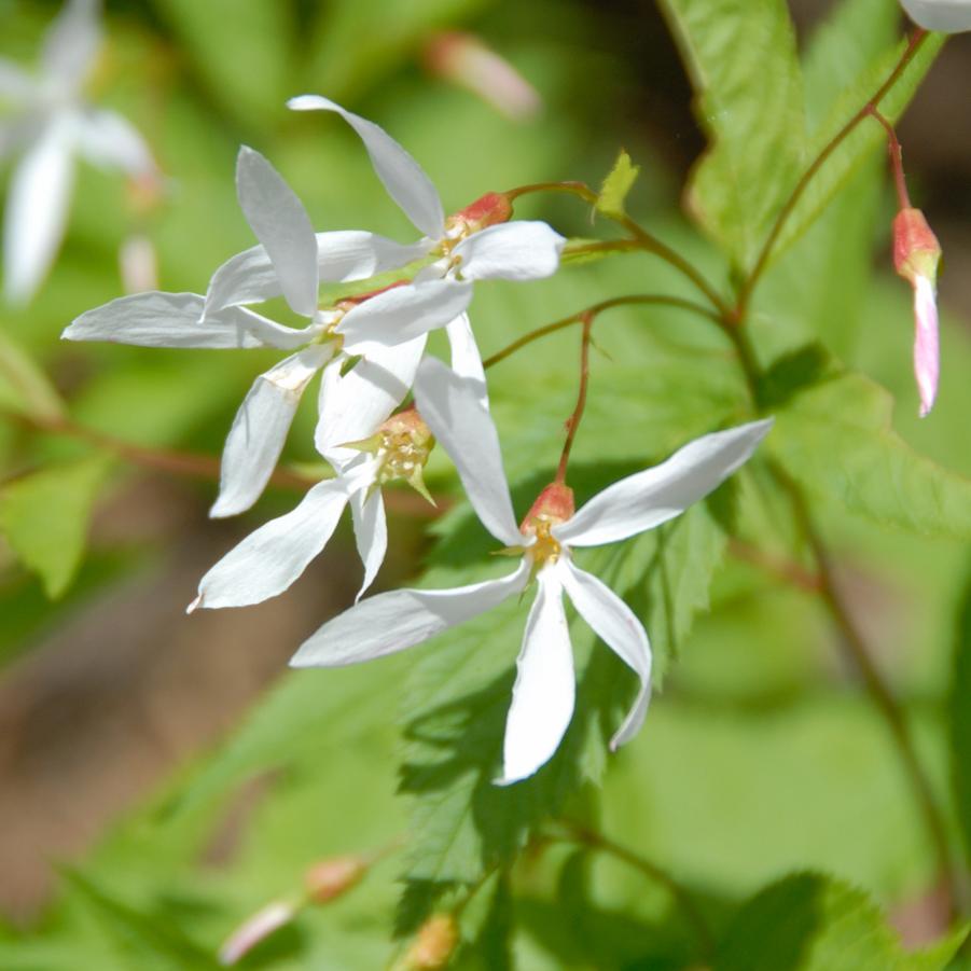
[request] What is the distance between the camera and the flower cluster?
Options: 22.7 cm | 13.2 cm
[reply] 13.2 cm
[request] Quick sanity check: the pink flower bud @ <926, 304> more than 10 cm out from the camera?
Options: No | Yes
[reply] Yes
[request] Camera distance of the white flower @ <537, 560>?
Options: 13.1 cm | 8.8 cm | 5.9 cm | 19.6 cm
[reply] 13.1 cm
